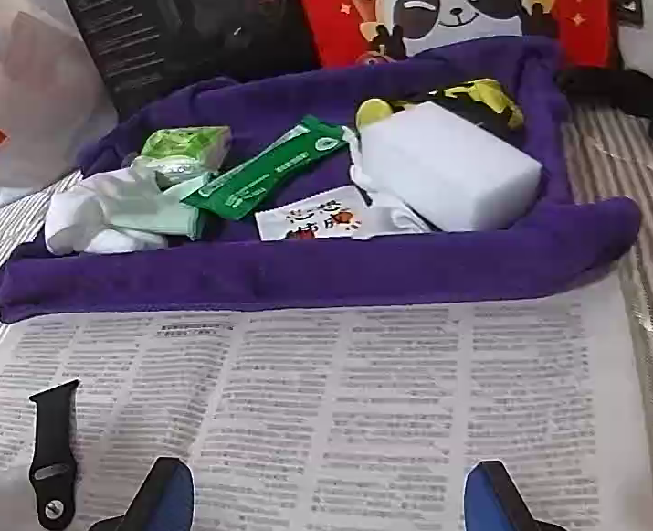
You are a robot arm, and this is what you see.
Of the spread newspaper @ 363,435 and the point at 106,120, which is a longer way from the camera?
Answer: The point at 106,120 is deeper.
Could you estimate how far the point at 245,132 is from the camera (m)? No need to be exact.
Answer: It's about 0.45 meters away.
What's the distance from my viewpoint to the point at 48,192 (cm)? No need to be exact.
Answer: The depth is 50 centimeters.
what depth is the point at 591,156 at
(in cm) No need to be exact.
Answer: The point at 591,156 sits about 33 centimeters away.
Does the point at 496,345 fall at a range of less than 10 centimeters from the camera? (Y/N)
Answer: N
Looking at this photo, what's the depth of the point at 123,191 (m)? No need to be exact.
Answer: Estimated at 0.35 meters.
